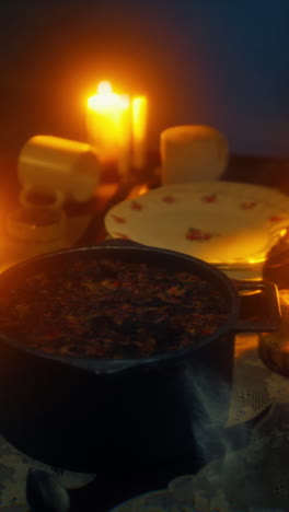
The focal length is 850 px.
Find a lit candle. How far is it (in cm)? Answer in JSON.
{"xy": [110, 126], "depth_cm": 126.2}
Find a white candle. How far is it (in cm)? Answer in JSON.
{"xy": [139, 131], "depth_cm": 129.4}
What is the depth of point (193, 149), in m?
1.181
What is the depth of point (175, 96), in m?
1.353
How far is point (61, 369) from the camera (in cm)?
74.3
